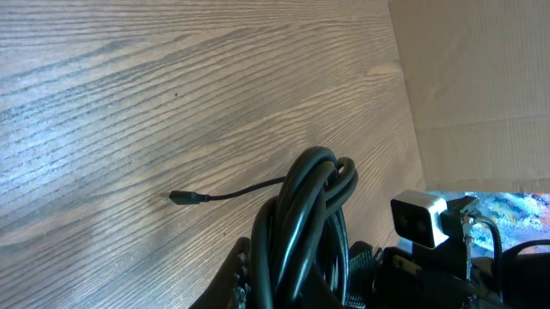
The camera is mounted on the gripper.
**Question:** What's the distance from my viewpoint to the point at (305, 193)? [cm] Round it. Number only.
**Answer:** 9

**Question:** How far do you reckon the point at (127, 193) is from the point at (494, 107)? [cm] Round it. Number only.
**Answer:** 86

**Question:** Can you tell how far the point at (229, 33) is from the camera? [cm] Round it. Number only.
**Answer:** 35

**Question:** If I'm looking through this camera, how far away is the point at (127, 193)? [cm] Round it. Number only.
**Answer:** 25

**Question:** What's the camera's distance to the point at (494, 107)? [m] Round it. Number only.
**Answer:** 0.72

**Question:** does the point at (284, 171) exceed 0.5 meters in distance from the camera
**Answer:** No

